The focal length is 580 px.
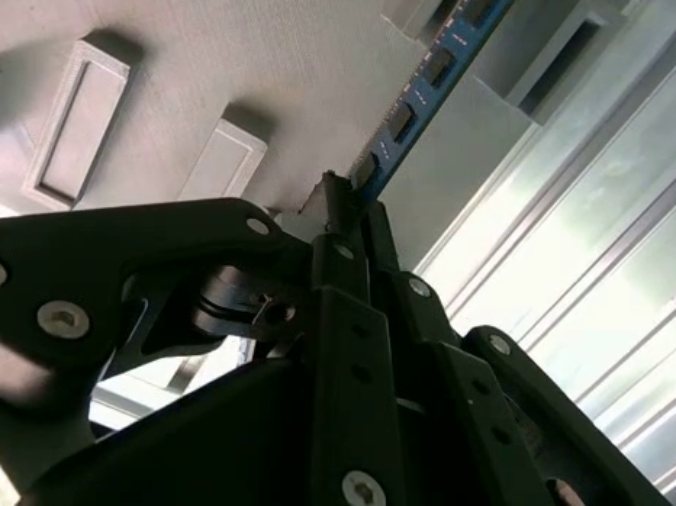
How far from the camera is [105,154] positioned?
0.19 meters

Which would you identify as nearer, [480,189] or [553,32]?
[553,32]

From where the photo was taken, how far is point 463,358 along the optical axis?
104mm

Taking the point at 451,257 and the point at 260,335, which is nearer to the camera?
the point at 260,335

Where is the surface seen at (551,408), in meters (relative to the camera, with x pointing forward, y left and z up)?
(0.109, -0.040, -0.029)

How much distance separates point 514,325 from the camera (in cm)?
24.2

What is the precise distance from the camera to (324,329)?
3.66 inches

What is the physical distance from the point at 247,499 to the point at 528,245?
181 millimetres

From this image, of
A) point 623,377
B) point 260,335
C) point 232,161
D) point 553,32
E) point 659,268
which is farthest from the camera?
point 623,377

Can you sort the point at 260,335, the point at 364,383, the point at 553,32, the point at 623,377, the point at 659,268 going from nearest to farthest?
the point at 364,383
the point at 260,335
the point at 553,32
the point at 659,268
the point at 623,377

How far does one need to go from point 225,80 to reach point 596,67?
12.1 cm

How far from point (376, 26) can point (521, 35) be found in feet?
0.14

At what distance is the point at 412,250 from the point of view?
217mm

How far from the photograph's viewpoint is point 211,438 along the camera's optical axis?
0.07m

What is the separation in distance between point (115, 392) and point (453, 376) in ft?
0.67

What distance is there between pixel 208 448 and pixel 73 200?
14.8cm

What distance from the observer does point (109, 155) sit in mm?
192

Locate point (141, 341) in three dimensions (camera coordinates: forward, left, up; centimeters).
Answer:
(10.2, 3.6, -1.6)

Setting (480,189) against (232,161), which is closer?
(232,161)

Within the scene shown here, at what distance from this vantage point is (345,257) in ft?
0.41

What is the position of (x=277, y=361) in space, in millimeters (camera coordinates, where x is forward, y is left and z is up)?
(92, 10, -17)

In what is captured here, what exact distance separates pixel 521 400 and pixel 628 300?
0.15 m

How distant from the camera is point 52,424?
7.1 centimetres
